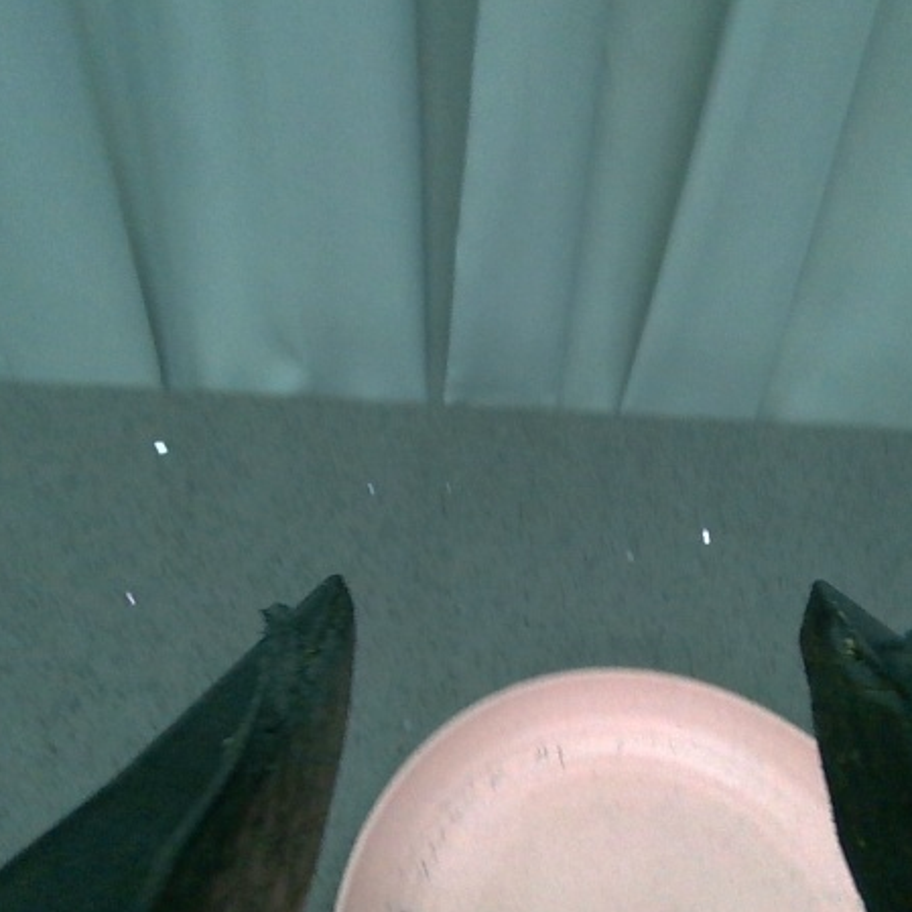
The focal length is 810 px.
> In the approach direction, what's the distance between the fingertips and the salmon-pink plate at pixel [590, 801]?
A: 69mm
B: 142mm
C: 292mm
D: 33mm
B
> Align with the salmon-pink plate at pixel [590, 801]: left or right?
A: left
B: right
B
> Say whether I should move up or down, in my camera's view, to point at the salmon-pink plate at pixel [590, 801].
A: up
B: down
B
